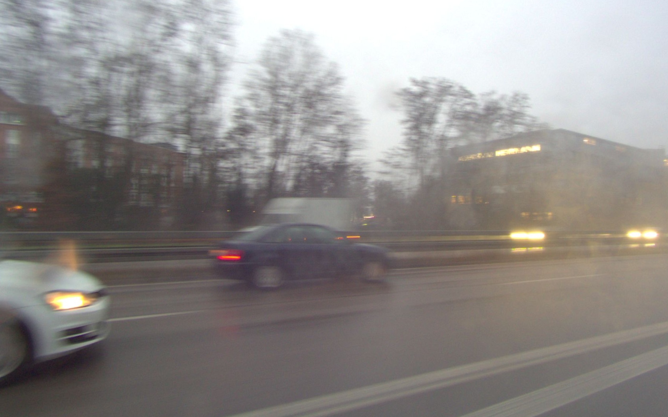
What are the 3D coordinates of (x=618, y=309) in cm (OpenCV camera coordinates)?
(473, 162, 661)

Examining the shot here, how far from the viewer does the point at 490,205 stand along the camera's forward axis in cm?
4311

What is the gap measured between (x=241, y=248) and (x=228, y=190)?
2969cm

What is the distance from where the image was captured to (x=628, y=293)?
26.0 feet

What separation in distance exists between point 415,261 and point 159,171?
2670cm

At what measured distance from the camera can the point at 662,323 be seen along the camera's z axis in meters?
5.67

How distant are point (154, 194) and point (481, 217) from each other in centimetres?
3384

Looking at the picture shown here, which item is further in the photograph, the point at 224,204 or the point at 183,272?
the point at 224,204

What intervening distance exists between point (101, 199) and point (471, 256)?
1102 inches

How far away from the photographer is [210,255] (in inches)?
290

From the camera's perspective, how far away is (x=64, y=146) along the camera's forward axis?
79.5 ft

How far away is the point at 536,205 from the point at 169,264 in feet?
153

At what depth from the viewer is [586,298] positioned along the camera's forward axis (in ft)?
23.6

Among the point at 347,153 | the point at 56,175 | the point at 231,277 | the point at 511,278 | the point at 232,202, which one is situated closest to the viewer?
the point at 231,277

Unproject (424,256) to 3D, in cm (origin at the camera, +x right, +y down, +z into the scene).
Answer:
(335, 173, 1453)

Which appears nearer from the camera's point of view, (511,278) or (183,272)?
(183,272)

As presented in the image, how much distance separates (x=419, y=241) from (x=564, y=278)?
495 cm

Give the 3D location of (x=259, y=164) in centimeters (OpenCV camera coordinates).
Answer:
(-694, -396, 3594)

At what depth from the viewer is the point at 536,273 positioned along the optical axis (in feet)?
33.9

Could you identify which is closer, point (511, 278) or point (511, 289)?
point (511, 289)

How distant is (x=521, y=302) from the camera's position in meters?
6.90

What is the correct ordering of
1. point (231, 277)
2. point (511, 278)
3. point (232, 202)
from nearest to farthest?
point (231, 277)
point (511, 278)
point (232, 202)

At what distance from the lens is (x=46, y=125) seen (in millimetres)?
26556
